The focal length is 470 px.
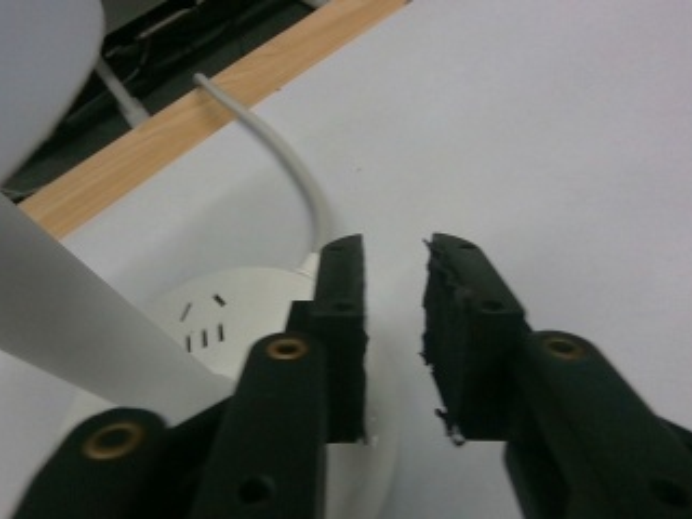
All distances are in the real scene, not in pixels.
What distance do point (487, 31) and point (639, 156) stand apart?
0.130m

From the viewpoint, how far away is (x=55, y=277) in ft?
0.297

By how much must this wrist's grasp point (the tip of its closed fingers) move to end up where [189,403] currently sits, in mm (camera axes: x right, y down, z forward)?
(-51, 29, 5)

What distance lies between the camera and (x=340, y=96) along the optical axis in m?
0.283

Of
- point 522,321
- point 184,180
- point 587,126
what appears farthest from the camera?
point 184,180

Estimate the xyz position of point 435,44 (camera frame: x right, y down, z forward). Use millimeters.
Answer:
(56, -133, 289)

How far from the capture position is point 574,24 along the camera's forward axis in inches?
10.49

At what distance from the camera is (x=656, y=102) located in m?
0.218

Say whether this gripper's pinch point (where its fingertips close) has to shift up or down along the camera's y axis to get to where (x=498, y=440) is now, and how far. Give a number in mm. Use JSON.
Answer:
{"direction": "down", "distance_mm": 24}

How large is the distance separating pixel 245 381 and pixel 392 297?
0.133 m

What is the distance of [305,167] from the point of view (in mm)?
255

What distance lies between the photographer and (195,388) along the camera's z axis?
0.120 m

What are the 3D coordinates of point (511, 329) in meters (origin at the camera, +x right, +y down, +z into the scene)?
(0.027, 0.011, 0.076)

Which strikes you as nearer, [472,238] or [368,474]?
[368,474]

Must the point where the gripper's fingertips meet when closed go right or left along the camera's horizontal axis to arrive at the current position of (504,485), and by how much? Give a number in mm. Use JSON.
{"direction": "right", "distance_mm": 39}

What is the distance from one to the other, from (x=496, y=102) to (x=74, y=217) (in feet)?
0.862

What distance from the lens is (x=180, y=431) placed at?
0.066m

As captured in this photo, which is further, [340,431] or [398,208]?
[398,208]

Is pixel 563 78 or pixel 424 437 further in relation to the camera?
pixel 563 78

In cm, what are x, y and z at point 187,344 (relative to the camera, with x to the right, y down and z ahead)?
(-5.7, 3.1, 17.0)

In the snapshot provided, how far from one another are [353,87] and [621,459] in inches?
10.51

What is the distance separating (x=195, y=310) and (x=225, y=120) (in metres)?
0.182

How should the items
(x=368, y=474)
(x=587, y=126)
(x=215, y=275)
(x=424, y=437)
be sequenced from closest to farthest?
(x=368, y=474), (x=424, y=437), (x=215, y=275), (x=587, y=126)

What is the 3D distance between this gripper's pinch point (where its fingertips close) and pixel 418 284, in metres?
0.085

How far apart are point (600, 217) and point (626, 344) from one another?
57 millimetres

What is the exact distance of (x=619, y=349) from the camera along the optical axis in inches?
6.33

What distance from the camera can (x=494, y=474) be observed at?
0.149 metres
